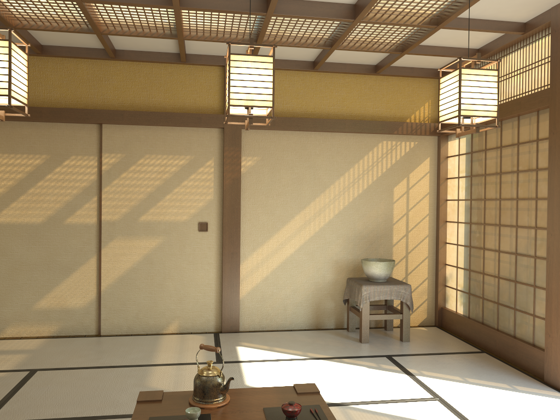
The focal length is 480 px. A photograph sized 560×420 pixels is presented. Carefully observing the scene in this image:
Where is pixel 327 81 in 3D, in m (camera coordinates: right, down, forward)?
(0.54, -1.46, 5.48)

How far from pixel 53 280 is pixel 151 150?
1.70m

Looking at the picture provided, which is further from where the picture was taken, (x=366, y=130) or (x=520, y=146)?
(x=366, y=130)

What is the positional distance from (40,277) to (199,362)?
2058 millimetres

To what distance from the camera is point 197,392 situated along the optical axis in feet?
8.37

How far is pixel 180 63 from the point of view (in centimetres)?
517

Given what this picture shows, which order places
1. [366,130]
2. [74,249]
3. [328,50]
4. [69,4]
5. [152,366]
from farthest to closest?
[366,130] > [74,249] > [328,50] > [152,366] > [69,4]

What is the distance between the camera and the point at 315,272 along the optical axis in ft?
18.0

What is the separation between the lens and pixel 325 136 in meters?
5.49

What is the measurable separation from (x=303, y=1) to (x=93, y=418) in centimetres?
339

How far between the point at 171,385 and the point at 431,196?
3609 mm

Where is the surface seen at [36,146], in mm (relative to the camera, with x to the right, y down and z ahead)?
(-2527, -661, 5030)

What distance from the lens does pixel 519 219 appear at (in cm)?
436

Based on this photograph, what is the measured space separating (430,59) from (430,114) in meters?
0.68

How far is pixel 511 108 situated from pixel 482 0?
107cm

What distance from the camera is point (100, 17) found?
407 centimetres

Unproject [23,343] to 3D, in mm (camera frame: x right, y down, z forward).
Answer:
(-2529, 1312, 4777)

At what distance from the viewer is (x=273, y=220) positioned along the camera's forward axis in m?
5.40

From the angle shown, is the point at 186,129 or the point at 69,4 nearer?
the point at 69,4

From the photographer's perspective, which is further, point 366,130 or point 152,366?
point 366,130

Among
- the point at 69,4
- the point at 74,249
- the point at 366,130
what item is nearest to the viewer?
the point at 69,4

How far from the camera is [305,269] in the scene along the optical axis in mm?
5471

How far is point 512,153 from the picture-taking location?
14.7 ft
